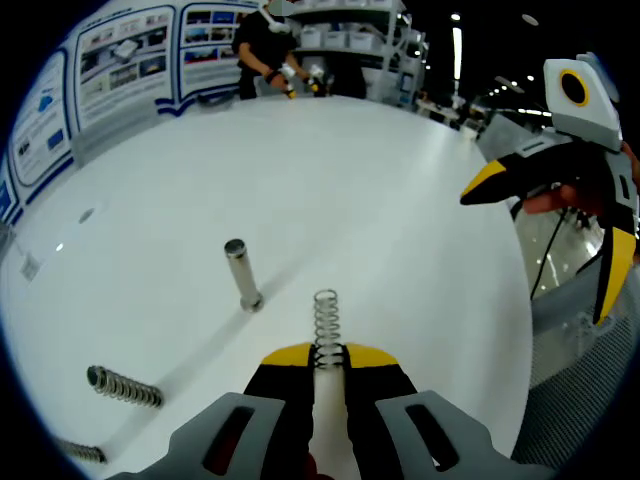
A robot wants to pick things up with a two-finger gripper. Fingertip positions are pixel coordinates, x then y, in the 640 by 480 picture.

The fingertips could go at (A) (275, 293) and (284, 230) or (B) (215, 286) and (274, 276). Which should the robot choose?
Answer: B

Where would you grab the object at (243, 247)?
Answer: [[218, 288], [270, 271]]

